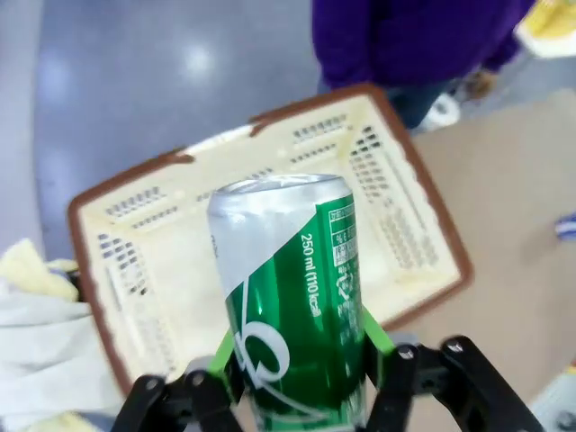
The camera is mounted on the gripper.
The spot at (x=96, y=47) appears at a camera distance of 1521 mm.
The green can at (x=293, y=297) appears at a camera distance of 100 mm.
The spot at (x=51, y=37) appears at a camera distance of 1523 mm.
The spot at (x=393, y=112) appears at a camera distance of 359 mm.
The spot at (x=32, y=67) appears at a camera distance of 1444 mm.
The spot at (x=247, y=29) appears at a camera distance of 1639 mm.
